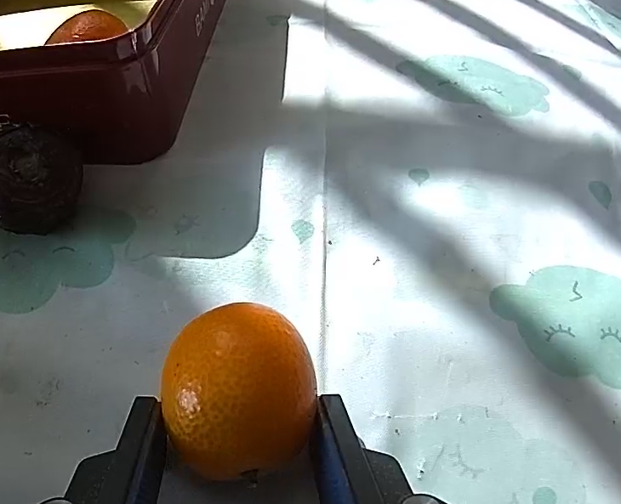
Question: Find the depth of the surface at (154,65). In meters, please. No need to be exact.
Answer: about 0.16 meters

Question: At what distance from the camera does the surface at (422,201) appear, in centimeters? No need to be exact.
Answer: about 17 centimeters

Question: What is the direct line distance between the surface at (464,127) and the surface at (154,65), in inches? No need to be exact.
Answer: about 5 inches

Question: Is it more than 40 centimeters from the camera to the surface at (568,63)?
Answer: no

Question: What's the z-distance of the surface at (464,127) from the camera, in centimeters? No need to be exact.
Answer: about 20 centimeters

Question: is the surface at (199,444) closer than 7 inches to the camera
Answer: yes

